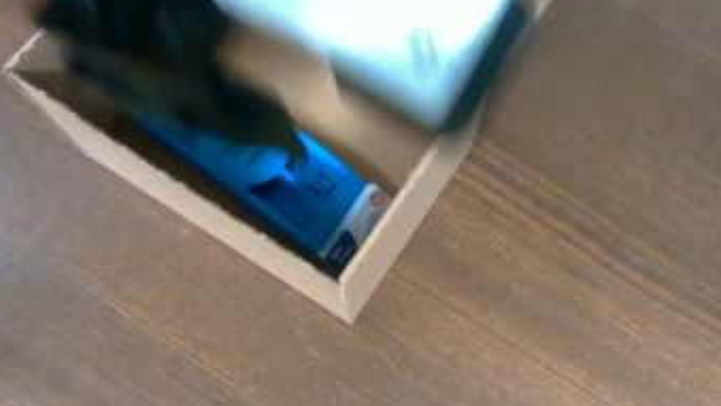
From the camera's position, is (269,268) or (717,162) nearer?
(269,268)

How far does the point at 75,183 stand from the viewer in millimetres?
433

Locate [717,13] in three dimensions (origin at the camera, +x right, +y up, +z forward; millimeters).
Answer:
(254, 135, 464)

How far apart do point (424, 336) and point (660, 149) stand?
0.646ft

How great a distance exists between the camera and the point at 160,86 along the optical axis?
0.677 ft

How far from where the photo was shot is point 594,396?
1.252 feet

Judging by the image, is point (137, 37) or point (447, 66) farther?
point (137, 37)

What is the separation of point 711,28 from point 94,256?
0.428m

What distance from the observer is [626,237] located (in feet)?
1.353

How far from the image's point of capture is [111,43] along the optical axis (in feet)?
0.662

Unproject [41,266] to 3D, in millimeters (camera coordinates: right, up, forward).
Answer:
(-180, -37, 417)

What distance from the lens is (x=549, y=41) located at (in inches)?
18.06

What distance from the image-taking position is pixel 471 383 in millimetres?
387

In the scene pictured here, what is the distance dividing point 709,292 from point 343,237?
0.740ft

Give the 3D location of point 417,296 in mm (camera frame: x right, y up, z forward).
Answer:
(35, -55, 404)

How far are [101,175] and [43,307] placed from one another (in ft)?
0.270

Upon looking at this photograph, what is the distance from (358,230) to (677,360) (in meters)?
0.204

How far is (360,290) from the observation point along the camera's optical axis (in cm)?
35.7

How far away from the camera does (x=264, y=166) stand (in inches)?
15.91

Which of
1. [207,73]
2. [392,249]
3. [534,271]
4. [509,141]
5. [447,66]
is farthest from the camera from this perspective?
[509,141]

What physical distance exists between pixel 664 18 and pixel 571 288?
210 millimetres

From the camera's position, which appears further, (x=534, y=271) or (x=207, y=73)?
(x=534, y=271)

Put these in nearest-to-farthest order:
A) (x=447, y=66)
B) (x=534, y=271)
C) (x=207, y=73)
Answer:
(x=447, y=66), (x=207, y=73), (x=534, y=271)
